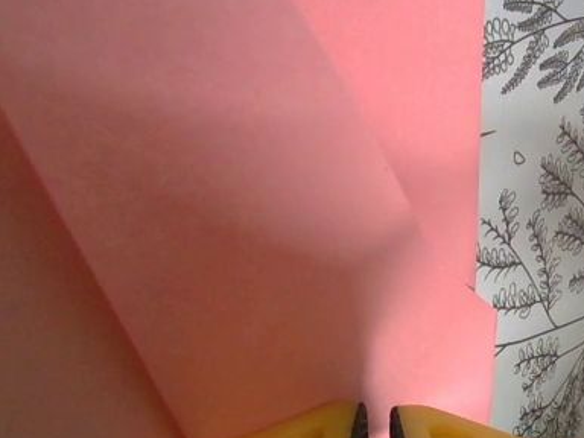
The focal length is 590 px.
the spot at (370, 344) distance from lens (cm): 9.2
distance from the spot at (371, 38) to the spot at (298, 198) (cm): 2.5
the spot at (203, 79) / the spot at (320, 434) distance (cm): 4.7
